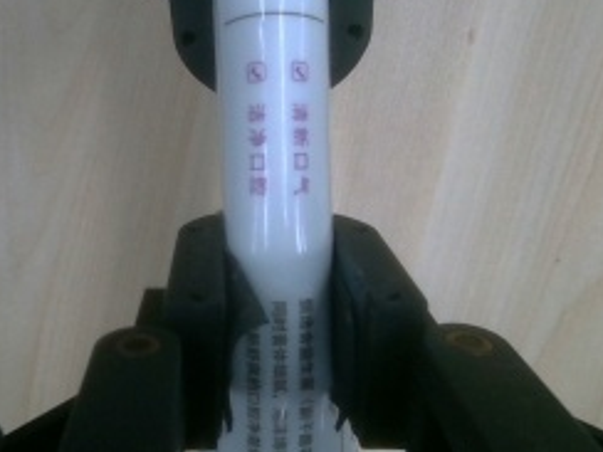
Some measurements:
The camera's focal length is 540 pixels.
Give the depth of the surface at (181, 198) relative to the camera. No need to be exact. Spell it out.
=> seven inches
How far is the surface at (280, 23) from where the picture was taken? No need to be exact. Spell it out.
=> three inches
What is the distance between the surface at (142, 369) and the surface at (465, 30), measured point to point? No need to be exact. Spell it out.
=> six inches
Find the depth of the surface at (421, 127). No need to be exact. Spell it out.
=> seven inches
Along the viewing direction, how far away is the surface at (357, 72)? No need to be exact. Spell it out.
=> seven inches
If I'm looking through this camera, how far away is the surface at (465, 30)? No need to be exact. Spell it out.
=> seven inches
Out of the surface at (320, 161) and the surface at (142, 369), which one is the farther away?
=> the surface at (320, 161)
